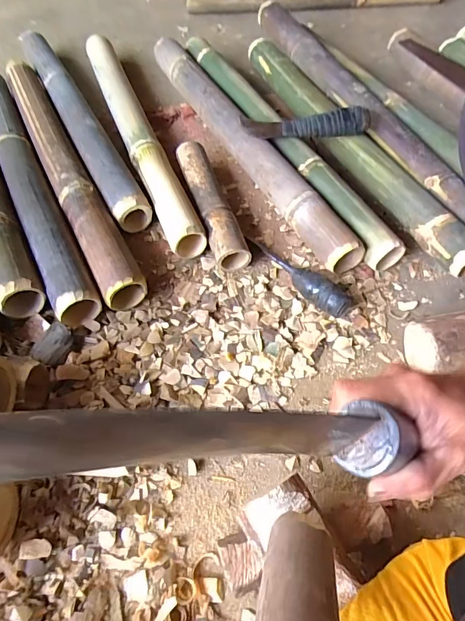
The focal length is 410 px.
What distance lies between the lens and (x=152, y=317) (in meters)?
0.558

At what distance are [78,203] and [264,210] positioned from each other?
11.02 inches

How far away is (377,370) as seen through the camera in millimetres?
516

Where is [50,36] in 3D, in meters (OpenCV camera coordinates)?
(-0.449, -0.675, 1.013)

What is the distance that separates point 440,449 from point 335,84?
66.6 cm

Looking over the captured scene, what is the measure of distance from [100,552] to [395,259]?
0.506 metres

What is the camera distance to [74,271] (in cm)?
52.3

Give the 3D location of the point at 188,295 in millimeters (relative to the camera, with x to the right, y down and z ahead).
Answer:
(-61, -21, 570)

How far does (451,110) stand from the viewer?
774mm

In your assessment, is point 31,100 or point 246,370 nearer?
point 246,370

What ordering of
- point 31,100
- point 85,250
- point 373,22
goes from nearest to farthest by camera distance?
point 85,250, point 31,100, point 373,22

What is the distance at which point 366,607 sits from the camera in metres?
0.303

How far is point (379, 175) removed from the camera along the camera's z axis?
24.46 inches

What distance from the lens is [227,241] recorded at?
55.8 centimetres

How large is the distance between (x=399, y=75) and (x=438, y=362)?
65.8 centimetres

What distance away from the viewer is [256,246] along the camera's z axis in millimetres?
610

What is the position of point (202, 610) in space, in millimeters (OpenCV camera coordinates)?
(-28, 281, 385)

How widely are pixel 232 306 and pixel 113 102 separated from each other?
0.466 m

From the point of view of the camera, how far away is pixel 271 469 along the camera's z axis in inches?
17.93

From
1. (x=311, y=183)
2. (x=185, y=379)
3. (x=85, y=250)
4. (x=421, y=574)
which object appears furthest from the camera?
(x=311, y=183)

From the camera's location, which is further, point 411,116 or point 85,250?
point 411,116

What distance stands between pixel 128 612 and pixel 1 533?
0.140 m

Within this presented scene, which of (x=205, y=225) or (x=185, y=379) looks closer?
(x=185, y=379)
